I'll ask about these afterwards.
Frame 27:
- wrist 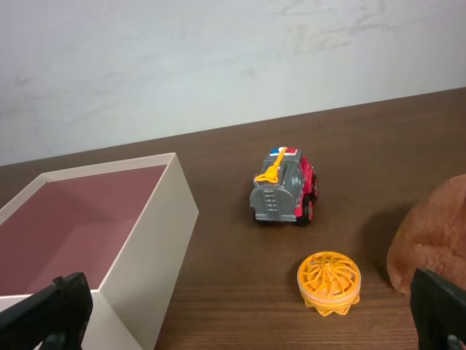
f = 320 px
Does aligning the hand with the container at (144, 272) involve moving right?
No
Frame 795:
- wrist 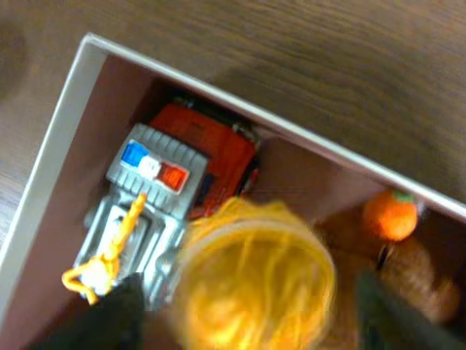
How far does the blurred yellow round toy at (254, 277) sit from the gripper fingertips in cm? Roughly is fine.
3 centimeters
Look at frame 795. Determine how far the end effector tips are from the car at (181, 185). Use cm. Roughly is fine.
6 centimeters
